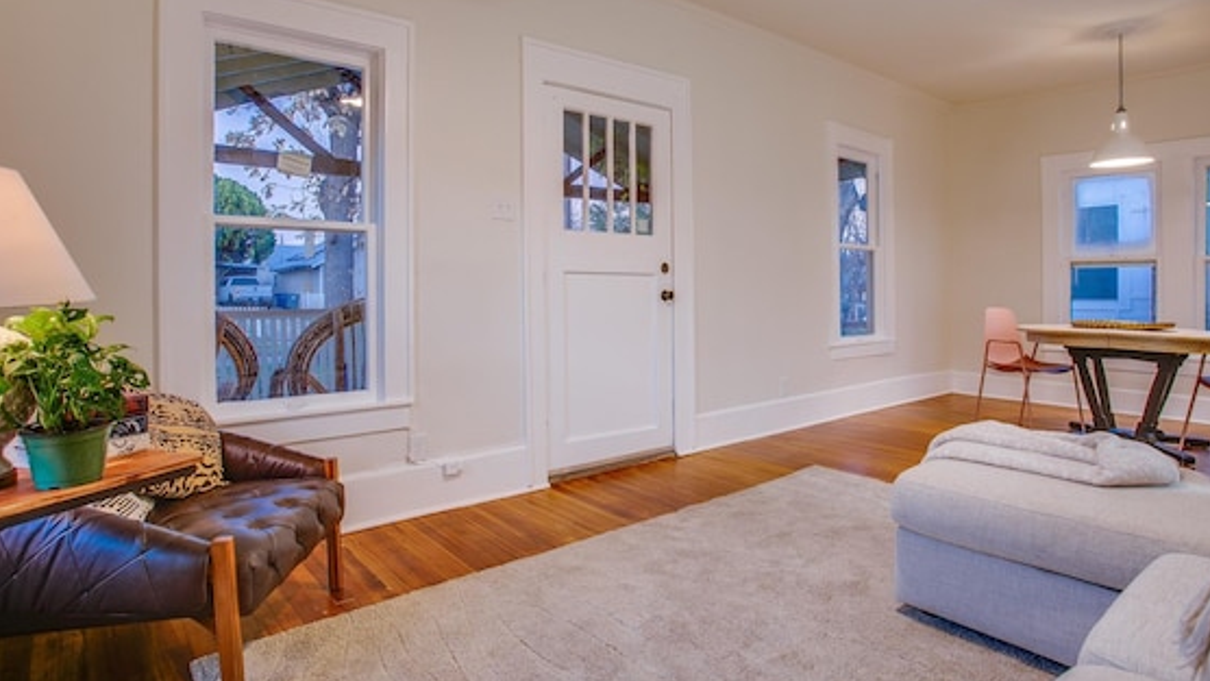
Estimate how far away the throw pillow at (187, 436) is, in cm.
205.1
